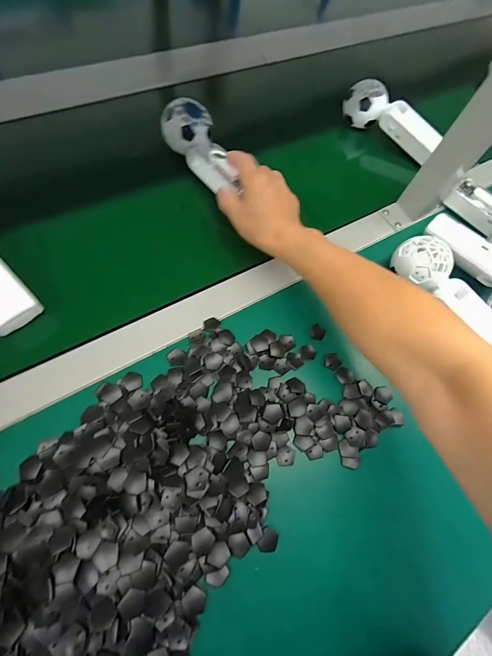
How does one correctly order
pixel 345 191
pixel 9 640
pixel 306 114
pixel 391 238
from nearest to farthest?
pixel 9 640 < pixel 391 238 < pixel 345 191 < pixel 306 114

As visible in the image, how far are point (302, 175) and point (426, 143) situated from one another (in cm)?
19.5

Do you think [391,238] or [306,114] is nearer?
[391,238]

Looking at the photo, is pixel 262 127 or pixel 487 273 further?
pixel 262 127

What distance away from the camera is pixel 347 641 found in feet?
0.85

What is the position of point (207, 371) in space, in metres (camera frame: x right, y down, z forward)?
(-0.039, 0.043, 0.324)

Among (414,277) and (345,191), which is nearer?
(414,277)

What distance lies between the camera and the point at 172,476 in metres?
0.27

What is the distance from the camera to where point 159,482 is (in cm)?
26.9

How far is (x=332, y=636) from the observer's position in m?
0.26

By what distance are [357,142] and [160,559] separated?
638mm

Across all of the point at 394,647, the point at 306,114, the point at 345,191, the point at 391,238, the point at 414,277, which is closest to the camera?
the point at 394,647

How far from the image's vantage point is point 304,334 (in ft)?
1.17

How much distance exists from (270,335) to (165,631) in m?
0.26

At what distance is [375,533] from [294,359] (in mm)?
175

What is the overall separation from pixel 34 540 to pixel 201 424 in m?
0.15

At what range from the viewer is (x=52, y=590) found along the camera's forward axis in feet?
0.75

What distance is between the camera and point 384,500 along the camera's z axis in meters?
0.31

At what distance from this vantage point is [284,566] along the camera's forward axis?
0.27m

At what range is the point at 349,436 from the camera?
1.034 ft

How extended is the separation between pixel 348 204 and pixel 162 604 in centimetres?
57.9

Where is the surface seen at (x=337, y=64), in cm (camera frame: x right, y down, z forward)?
(19.8, -57.2, 70.8)

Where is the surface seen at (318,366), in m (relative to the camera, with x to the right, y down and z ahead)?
(0.077, 0.041, 0.346)
